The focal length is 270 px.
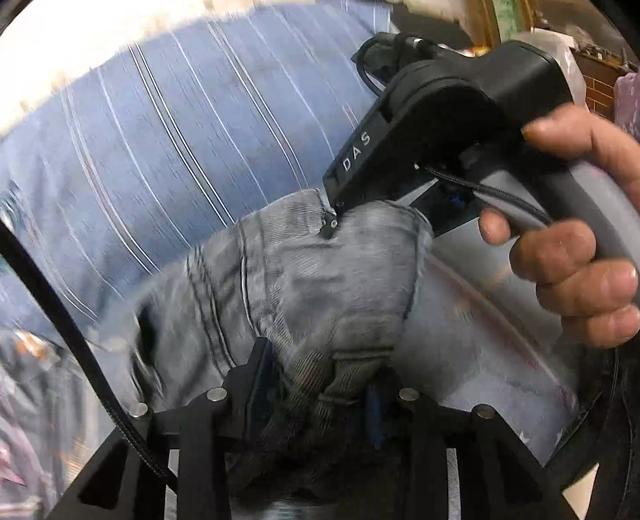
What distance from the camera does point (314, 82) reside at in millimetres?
447

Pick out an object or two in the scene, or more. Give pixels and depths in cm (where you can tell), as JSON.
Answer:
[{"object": "blue plaid pillow", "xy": [161, 154], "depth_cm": 35.9}, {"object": "grey patterned bedspread", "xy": [483, 348], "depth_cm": 17.0}, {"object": "grey denim pants", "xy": [311, 283]}]

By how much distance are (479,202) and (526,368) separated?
0.486 feet

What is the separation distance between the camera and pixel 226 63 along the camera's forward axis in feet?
1.224

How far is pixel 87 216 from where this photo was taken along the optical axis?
1.028ft

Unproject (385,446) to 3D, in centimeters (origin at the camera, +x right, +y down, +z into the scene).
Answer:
(2.1, 5.6, 6.4)

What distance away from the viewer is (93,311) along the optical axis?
347 millimetres

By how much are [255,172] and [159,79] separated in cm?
27.0

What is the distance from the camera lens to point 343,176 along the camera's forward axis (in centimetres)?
11.7

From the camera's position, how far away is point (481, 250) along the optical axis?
24.8 centimetres

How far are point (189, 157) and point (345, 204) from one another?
371 mm

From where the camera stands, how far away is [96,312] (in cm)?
35.1

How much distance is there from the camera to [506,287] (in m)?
0.206

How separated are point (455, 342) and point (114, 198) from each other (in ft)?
1.647

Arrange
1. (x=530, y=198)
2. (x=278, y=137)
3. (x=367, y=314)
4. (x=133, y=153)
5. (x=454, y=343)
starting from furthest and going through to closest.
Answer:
1. (x=278, y=137)
2. (x=133, y=153)
3. (x=454, y=343)
4. (x=367, y=314)
5. (x=530, y=198)

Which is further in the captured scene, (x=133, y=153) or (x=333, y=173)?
(x=133, y=153)

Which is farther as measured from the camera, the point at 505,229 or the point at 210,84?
the point at 210,84

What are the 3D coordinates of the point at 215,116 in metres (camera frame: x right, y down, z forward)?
(-0.179, -0.254, 0.387)
